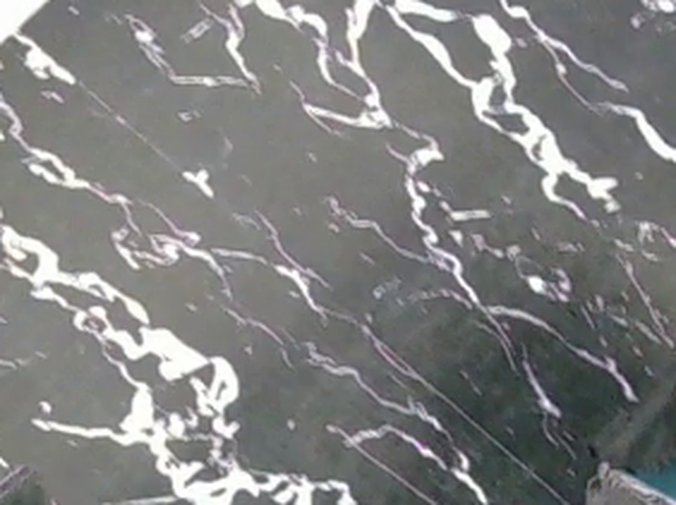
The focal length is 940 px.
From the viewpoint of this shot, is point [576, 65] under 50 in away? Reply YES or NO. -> YES
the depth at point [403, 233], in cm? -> About 43.8 cm.
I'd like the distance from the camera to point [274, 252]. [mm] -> About 436 mm.
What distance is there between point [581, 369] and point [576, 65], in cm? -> approx 15.3 cm
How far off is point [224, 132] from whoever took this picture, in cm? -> Around 46.0 cm.
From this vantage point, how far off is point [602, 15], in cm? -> It's roughly 47.8 cm from the lens.
